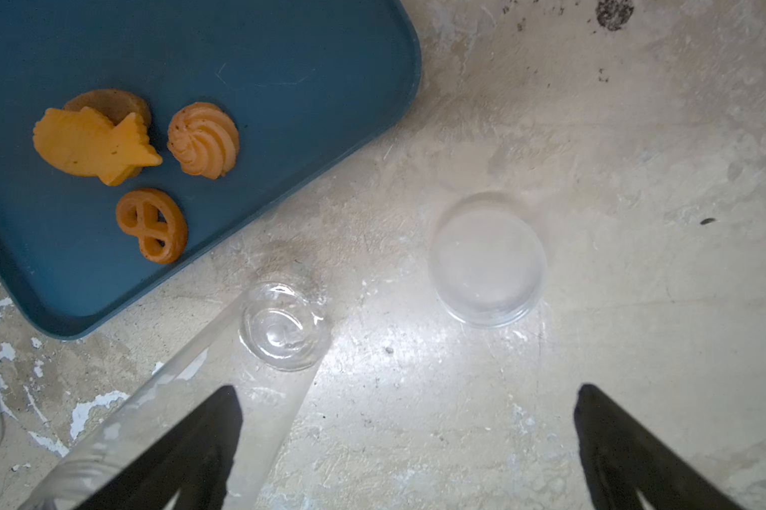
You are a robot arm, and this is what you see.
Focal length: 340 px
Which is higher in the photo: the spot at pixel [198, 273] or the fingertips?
The spot at pixel [198, 273]
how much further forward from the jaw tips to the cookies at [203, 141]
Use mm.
125 millimeters
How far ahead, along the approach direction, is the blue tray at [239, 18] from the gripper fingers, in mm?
154 millimeters
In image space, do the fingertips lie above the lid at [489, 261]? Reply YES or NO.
NO
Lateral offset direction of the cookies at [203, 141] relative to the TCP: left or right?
Left
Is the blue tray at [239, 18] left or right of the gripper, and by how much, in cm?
Left: 9.6 centimeters
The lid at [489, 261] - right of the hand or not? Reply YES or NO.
YES
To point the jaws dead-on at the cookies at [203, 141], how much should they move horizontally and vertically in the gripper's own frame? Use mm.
Left: 116 millimeters, then up: 36 millimeters
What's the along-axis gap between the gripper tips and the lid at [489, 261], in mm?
103 millimeters
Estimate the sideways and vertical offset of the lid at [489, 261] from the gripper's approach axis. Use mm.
Right: 48 millimeters, then down: 23 millimeters
